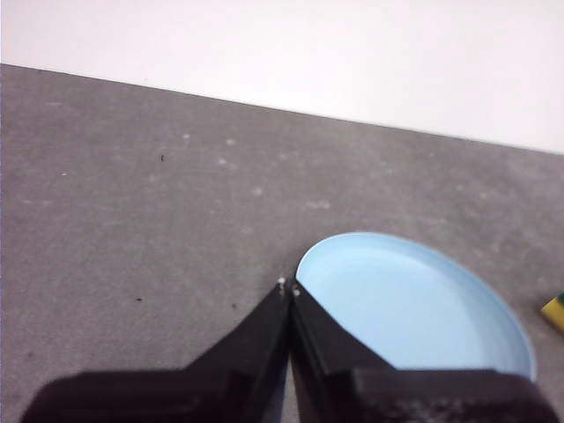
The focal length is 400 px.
If an object sitting exactly at the photo's centre swapped places with the plate at pixel (408, 301), which way would that object move, right or left?
Answer:
right
Facing the same way as the lens, would the sponge at pixel (551, 313) be off to your right or left?
Answer:
right
When listing objects in order starting from the image's right edge, does the sponge at pixel (551, 313) come before or after the gripper?
Answer:
before
